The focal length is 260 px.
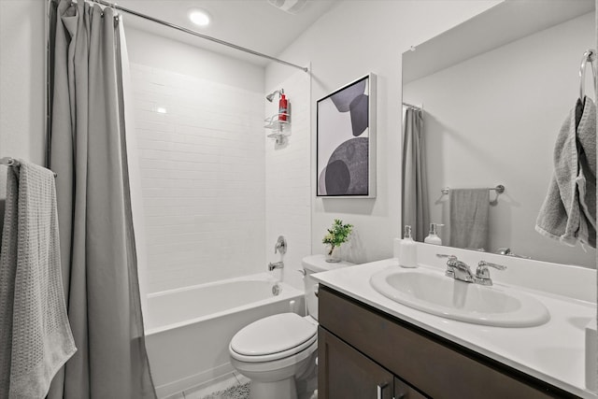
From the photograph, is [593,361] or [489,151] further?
[489,151]

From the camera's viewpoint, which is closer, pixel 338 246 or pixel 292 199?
pixel 338 246

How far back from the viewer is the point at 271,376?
50.6 inches

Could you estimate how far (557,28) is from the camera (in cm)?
87

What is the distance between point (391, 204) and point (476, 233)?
443 mm

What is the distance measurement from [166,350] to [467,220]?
1822 millimetres

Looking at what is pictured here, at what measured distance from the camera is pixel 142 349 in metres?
1.40

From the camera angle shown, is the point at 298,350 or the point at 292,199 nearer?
the point at 298,350

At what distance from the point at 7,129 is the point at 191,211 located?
1640 mm

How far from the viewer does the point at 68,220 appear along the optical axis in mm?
1203

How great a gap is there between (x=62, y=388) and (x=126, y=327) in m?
0.29

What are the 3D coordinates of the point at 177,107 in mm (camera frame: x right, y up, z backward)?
(-1081, 812, -2275)

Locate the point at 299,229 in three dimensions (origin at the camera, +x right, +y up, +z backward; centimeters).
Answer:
(0, -26, -222)

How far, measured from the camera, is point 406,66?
1335mm

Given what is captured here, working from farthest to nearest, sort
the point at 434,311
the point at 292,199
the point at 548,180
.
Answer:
1. the point at 292,199
2. the point at 548,180
3. the point at 434,311

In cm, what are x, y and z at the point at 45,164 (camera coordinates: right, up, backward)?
(-117, 16, -118)

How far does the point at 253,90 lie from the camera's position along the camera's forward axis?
2.65m

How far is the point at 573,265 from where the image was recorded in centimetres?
83

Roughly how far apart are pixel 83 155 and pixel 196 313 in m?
1.60

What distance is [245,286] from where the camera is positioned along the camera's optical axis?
2.49 meters

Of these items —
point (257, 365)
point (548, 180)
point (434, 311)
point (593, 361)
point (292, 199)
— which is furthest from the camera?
point (292, 199)

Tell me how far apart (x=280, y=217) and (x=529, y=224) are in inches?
73.6

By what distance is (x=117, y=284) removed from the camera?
1276mm
